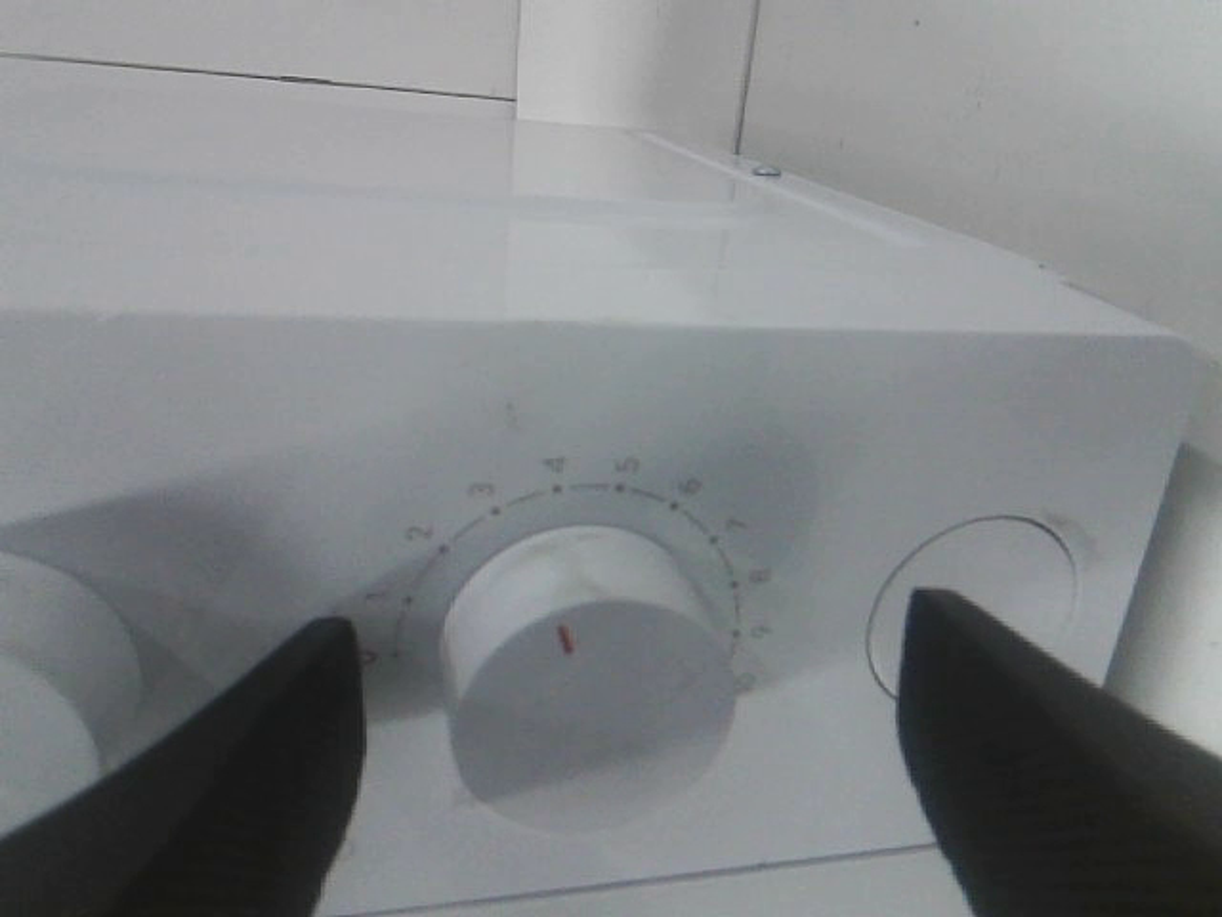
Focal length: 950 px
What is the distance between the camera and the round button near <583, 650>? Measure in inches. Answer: 4.5 inches
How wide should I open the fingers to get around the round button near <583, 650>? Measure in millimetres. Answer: 35 millimetres
